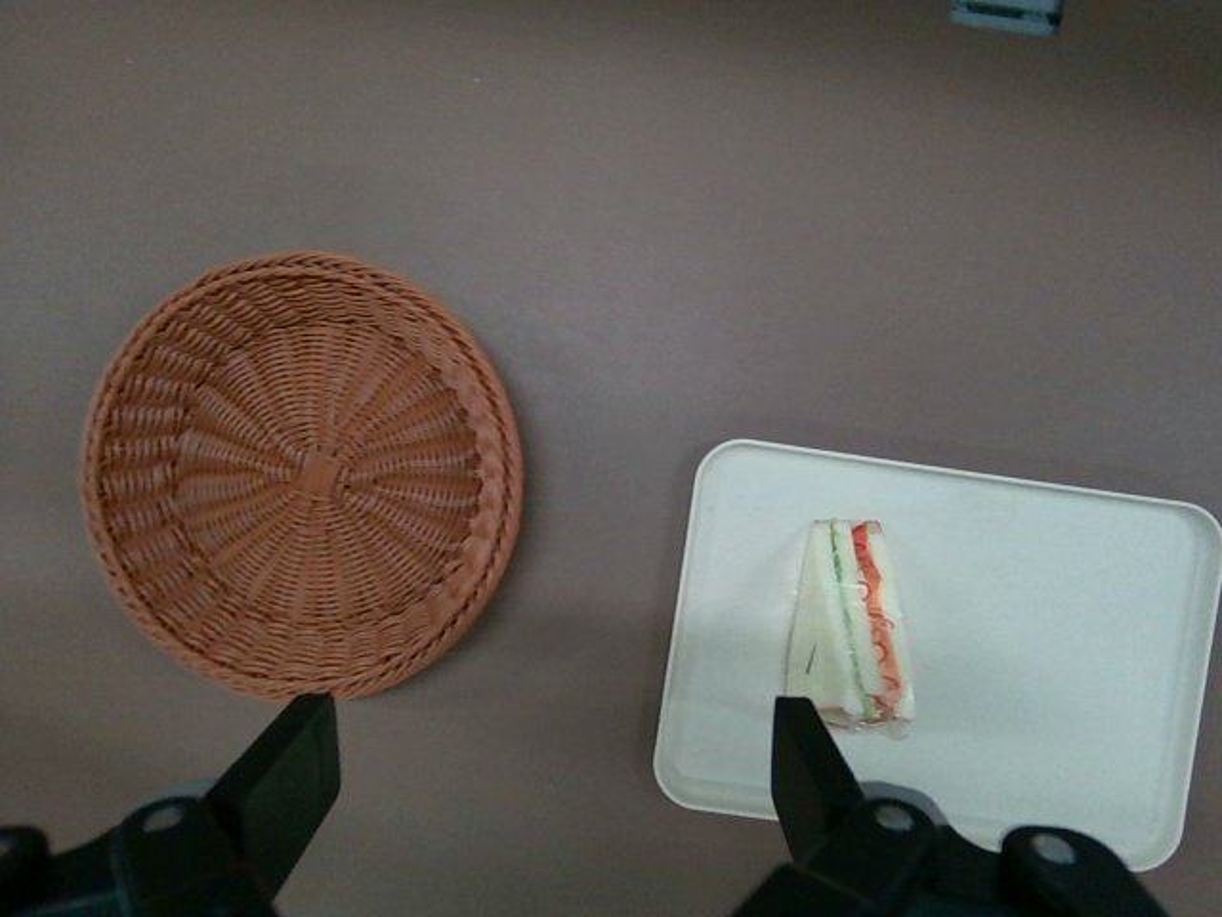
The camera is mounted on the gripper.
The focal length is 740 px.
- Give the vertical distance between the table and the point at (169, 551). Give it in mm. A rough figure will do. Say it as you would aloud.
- Twenty-one millimetres
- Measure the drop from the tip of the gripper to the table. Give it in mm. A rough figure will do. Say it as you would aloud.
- Three hundred sixty-six millimetres
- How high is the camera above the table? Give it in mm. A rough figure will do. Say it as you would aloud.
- Five hundred twenty-nine millimetres
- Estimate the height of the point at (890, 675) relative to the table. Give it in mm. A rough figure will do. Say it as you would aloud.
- Ninety millimetres
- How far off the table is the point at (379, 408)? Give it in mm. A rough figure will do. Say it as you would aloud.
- Fifteen millimetres
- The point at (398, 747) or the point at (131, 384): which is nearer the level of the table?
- The point at (398, 747)
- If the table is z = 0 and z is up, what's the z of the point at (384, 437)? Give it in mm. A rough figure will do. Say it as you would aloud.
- Sixteen millimetres
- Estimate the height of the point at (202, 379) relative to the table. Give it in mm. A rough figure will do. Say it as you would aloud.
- Eighteen millimetres
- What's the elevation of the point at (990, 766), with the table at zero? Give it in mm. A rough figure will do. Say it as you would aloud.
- Zero millimetres
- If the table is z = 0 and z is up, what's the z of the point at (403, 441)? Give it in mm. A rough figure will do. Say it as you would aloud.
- Sixteen millimetres
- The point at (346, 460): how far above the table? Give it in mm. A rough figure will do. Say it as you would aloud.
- Fifteen millimetres
